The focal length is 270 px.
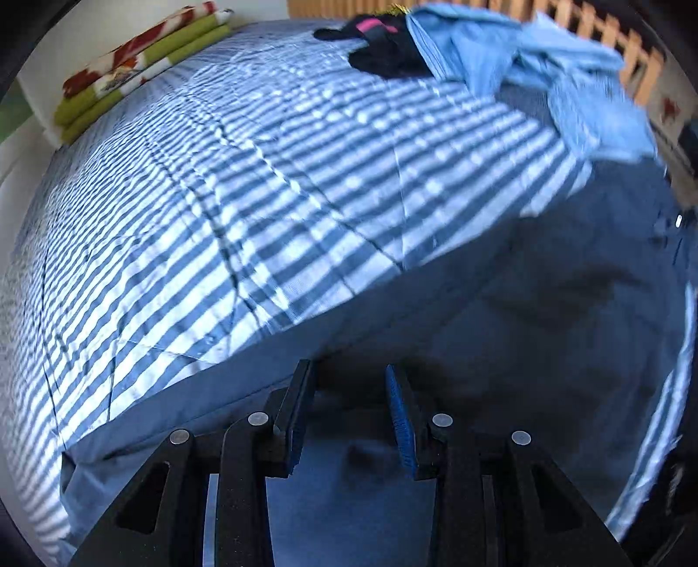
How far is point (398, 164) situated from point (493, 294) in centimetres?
11.6

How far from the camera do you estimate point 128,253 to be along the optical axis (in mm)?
168

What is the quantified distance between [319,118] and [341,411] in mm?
239

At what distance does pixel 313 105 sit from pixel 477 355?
0.873 ft

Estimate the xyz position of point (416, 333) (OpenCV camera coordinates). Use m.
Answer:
(0.031, 0.018, 0.125)

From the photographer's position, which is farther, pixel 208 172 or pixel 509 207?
pixel 208 172

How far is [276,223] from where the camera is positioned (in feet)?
0.537

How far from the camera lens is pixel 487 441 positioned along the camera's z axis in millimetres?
63

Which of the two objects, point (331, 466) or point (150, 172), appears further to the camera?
point (150, 172)

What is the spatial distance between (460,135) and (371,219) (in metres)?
0.135

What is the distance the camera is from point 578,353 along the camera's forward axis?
0.366ft

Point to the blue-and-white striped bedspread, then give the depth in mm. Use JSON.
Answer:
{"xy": [227, 210], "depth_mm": 172}

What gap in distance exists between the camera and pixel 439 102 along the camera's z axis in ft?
0.723

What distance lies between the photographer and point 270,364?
12.2 cm

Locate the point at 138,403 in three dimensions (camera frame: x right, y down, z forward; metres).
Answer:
(-0.126, 0.064, 0.113)

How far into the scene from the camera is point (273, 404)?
3.27 inches

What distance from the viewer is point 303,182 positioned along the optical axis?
0.580ft

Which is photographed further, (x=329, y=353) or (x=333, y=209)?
(x=333, y=209)
